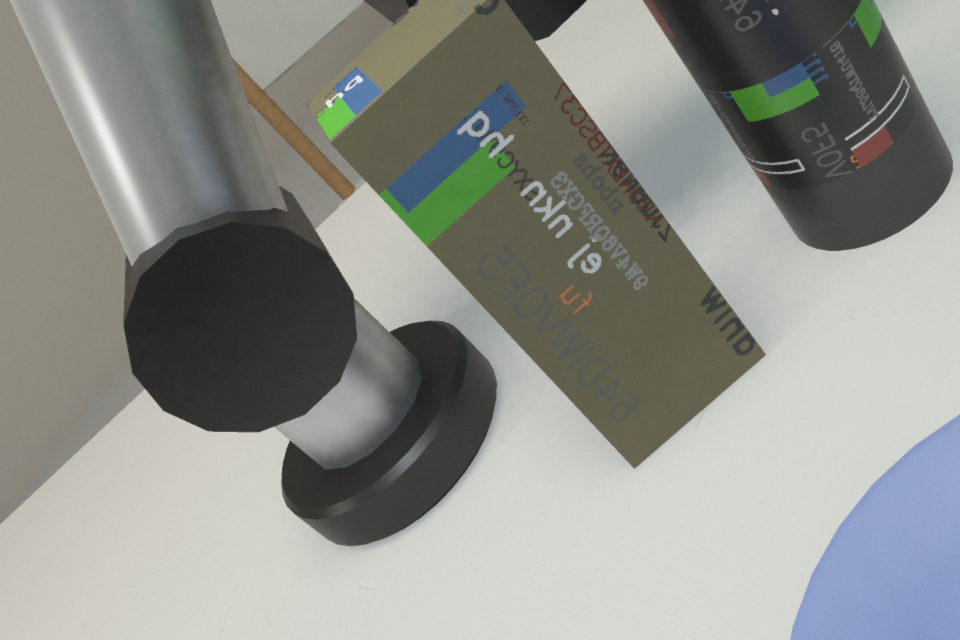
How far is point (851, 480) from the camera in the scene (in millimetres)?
345

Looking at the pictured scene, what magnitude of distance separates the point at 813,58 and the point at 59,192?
3.251 m

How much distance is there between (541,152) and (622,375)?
10.5 cm

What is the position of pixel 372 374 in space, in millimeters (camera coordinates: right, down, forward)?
(-56, 28, 491)

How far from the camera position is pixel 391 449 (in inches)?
19.29

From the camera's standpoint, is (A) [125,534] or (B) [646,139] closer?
(B) [646,139]

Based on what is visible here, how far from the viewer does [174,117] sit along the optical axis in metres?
0.409

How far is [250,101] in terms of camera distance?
4.536ft

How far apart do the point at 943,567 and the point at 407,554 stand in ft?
0.873

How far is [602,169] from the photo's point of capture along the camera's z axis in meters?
0.357

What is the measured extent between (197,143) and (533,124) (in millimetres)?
163

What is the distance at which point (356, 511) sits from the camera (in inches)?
19.08

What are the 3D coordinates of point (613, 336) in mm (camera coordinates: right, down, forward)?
(55, 7, 388)

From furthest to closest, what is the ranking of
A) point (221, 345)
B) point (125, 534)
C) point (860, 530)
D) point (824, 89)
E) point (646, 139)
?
point (125, 534), point (646, 139), point (221, 345), point (824, 89), point (860, 530)

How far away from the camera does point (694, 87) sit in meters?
0.621

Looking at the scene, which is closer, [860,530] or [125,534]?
[860,530]

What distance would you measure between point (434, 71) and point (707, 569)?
21.0 centimetres

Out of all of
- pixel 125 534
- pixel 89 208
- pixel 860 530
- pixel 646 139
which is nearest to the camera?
pixel 860 530

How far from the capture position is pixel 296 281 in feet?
1.426

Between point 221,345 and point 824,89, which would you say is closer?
point 824,89

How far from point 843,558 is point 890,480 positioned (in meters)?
0.030

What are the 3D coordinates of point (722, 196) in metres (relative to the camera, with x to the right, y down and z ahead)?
(0.133, -0.068, 0.517)

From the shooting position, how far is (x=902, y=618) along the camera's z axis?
287 mm
